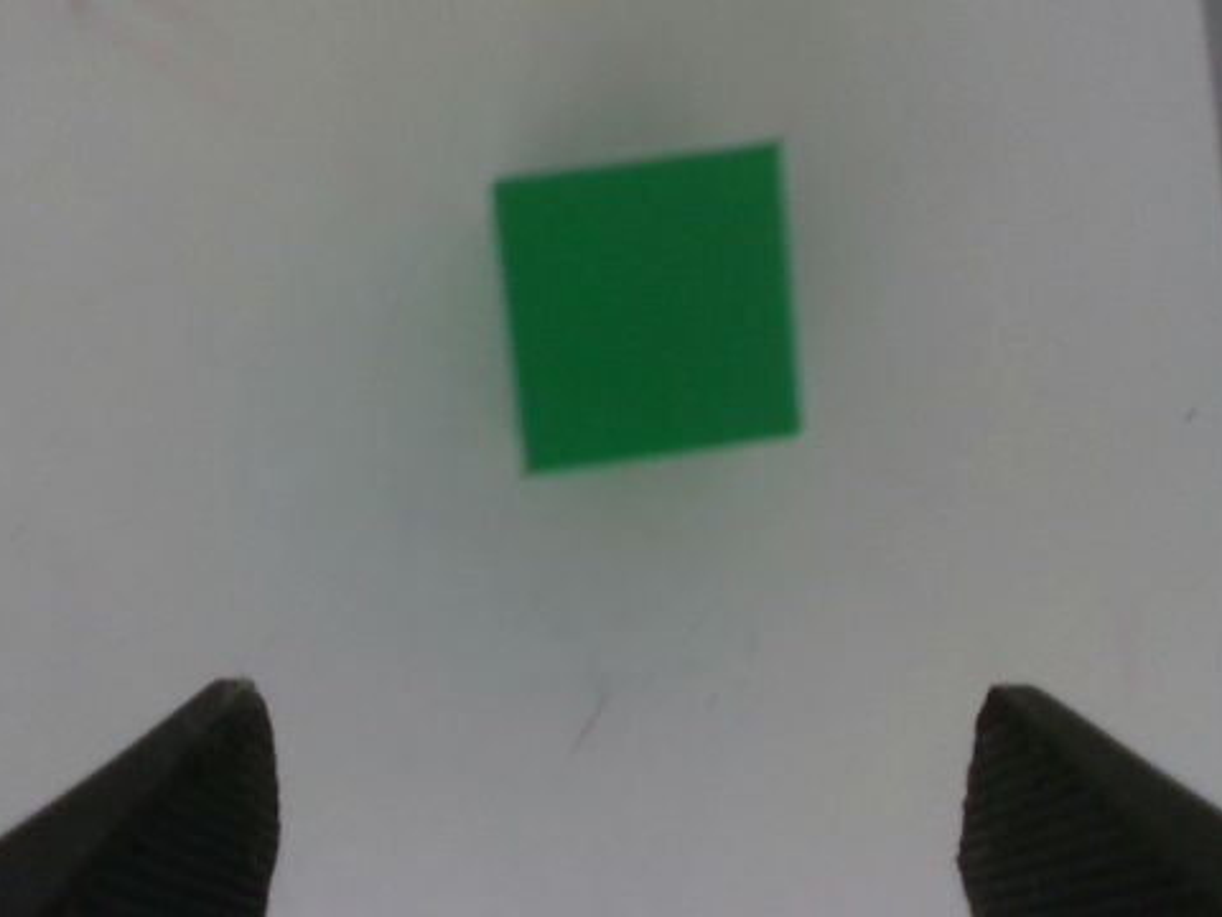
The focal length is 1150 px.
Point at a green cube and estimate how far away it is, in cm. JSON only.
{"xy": [642, 304], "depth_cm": 19.7}
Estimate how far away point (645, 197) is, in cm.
19.4
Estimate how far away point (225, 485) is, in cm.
24.6
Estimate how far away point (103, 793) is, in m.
0.090
